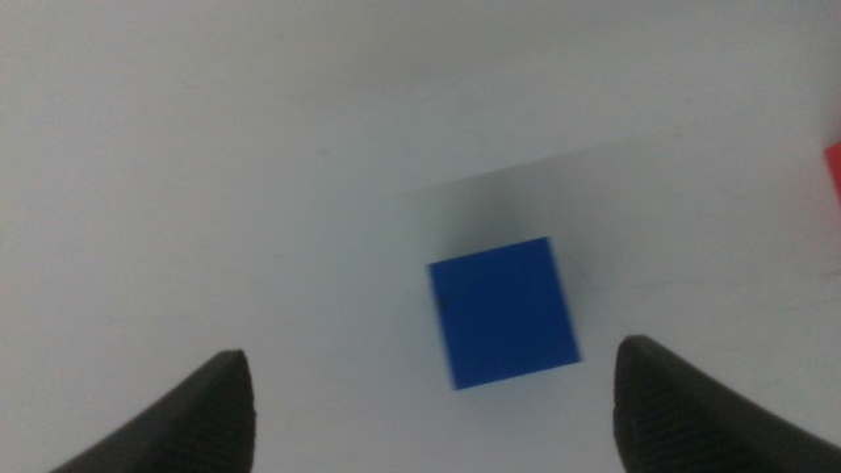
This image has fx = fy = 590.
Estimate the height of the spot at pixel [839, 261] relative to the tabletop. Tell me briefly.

Relative to the tabletop, the height of the spot at pixel [839, 261] is 0.0 centimetres.

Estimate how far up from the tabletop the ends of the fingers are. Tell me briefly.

The fingertips are 15.7 centimetres off the tabletop.

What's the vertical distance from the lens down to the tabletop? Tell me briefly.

The lens's height over the tabletop is 28.1 centimetres.

